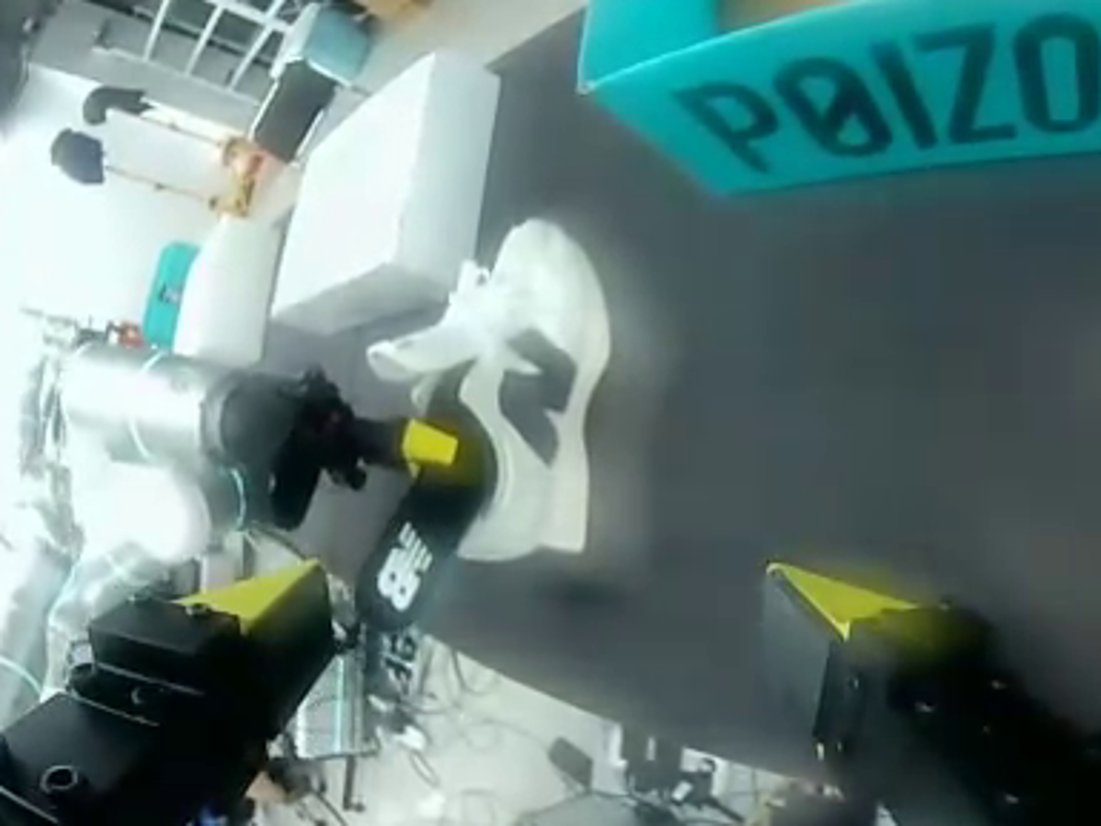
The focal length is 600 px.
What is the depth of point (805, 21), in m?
0.23
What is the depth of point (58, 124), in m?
3.17
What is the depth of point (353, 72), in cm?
334.4
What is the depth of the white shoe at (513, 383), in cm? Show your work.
Actual size ≈ 23.6 cm
Edges: (460, 272), (586, 535)
Size in the image = sqrt((586 - 460)^2 + (535 - 272)^2) = 292 px
Depth = focal length * actual size / size in the image = 600 * 23.6 / 292 = 48.5 cm
